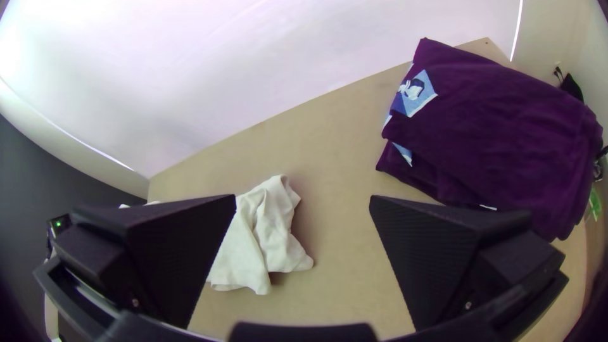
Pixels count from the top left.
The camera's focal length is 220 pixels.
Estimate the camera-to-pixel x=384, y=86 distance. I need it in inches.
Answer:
16.3 in
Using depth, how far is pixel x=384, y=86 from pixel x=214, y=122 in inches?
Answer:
21.9 in
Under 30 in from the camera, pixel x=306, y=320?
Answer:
yes
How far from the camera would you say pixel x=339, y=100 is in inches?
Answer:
17.9 in
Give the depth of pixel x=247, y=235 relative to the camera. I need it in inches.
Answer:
14.1 in
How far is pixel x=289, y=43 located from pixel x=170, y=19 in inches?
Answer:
11.9 in
